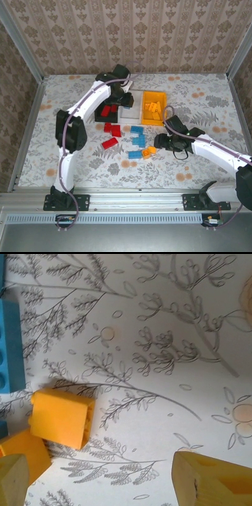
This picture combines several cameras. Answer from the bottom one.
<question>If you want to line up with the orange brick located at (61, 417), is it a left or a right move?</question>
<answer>left</answer>
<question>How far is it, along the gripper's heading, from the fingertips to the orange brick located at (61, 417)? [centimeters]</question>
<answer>5.9</answer>
